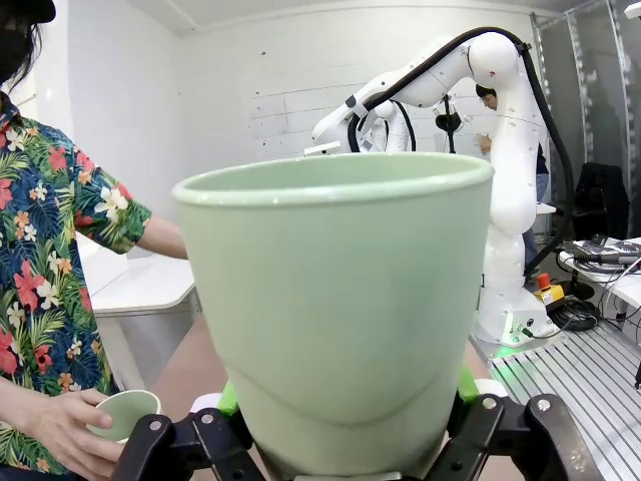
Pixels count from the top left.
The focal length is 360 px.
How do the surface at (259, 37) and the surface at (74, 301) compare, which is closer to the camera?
the surface at (74, 301)
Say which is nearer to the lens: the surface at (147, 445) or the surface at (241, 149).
the surface at (147, 445)
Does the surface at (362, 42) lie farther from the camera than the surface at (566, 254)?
yes
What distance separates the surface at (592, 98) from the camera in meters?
approximately 2.48 m
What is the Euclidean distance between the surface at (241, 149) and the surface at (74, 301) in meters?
approximately 3.19 m
